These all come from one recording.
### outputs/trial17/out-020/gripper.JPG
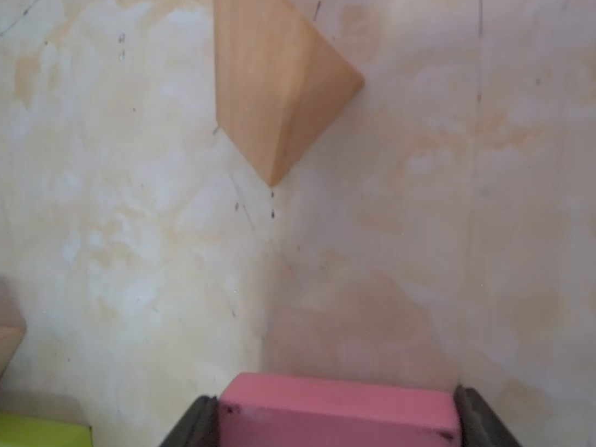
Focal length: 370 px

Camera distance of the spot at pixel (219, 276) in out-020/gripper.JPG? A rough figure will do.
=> Approximately 13 cm
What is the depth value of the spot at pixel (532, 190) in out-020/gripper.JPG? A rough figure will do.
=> Approximately 9 cm
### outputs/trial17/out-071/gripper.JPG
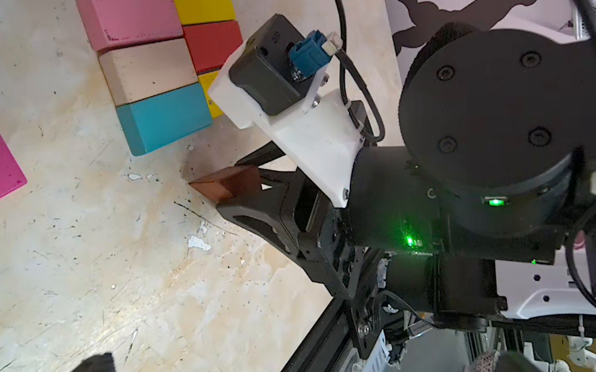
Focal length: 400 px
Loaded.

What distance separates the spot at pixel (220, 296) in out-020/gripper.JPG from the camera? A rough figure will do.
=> Approximately 13 cm
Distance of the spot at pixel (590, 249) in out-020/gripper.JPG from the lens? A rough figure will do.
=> Approximately 8 cm
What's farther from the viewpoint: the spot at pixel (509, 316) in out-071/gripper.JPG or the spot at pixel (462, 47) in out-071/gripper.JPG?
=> The spot at pixel (509, 316) in out-071/gripper.JPG
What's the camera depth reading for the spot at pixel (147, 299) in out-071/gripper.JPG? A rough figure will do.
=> Approximately 25 cm
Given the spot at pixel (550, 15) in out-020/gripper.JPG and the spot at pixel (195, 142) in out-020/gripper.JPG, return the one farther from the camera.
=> The spot at pixel (195, 142) in out-020/gripper.JPG
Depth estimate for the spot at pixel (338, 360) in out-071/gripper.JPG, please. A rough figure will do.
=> Approximately 43 cm
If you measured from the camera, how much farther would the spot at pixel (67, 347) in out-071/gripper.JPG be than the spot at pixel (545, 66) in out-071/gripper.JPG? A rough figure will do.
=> Approximately 8 cm
